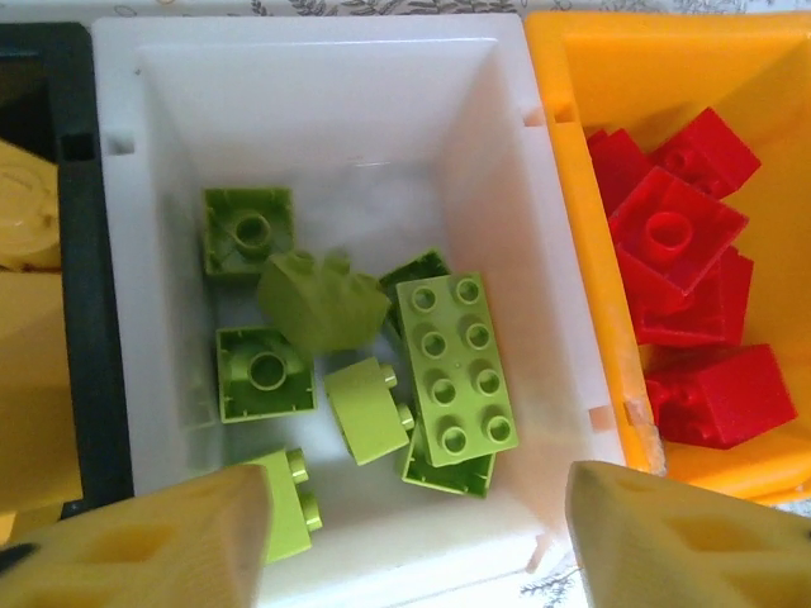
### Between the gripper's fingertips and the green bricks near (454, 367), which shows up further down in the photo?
The gripper's fingertips.

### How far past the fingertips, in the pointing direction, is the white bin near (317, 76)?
Around 9.2 centimetres.

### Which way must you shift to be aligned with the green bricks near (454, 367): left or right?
Right.

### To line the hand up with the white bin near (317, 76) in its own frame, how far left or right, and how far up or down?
Left: 3.0 centimetres / up: 6.9 centimetres.

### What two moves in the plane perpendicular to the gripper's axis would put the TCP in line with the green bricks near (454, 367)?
Right: 1.3 centimetres / down: 2.2 centimetres.

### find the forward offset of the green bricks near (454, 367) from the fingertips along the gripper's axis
Around 7.4 centimetres.

